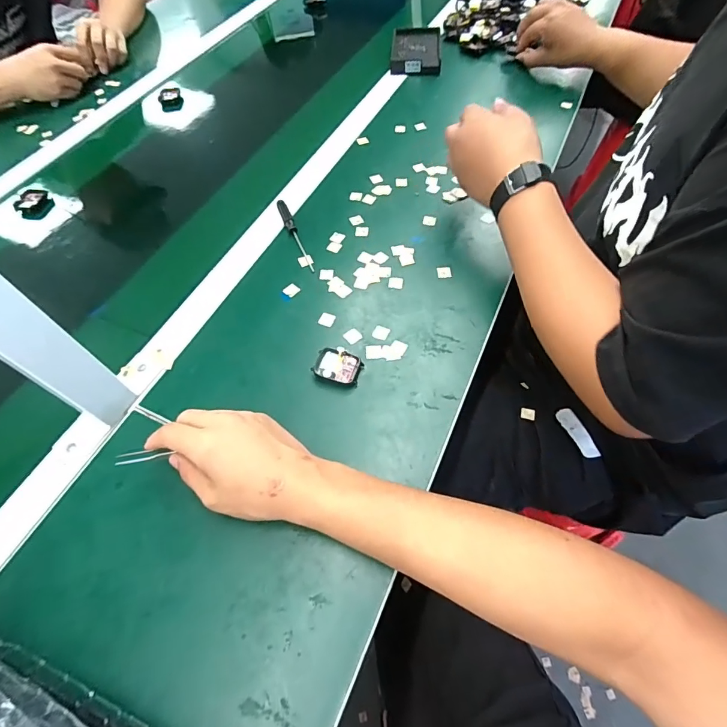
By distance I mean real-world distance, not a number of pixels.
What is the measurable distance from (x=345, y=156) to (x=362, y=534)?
21.29 inches

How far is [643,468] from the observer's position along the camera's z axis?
1.487 ft

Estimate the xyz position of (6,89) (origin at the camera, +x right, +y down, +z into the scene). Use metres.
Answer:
(-0.631, -0.484, 0.730)

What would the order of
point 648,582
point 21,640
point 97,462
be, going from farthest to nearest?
1. point 97,462
2. point 21,640
3. point 648,582

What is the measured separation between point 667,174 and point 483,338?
0.200 metres

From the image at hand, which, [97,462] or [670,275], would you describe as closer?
[670,275]

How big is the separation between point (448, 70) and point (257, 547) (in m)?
0.834

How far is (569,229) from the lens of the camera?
0.383 metres

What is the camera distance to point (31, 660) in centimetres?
30.9

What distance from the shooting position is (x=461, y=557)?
27.8 centimetres

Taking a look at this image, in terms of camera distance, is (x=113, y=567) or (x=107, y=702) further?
(x=113, y=567)

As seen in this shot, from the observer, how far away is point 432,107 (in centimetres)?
68.2

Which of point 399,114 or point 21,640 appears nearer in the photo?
point 21,640

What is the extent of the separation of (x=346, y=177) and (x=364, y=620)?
542 mm

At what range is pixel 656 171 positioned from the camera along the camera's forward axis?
320 mm

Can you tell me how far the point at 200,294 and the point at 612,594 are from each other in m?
0.475

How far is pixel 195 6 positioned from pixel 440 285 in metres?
1.137

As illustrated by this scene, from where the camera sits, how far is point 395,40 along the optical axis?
0.781 m

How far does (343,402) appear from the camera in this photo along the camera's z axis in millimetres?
411

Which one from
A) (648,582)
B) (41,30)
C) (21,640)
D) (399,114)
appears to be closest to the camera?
(648,582)

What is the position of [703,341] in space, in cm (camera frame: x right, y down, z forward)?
(22.0, -1.5, 26.8)

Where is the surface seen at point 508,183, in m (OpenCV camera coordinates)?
(0.139, -0.174, 0.397)

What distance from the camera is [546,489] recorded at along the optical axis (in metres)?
0.481
